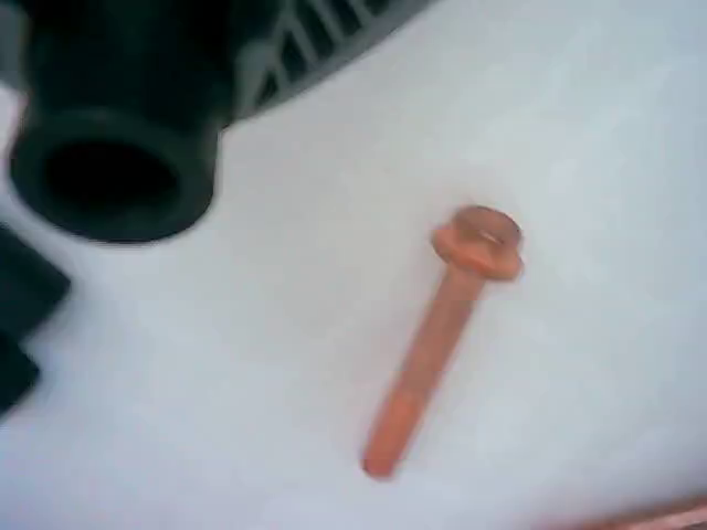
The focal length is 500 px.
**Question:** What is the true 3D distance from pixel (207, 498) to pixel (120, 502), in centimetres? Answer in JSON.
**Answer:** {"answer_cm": 3}

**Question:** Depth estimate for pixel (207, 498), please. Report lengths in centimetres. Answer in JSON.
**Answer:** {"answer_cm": 20}

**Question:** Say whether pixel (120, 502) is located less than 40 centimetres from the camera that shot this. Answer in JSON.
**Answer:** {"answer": true}

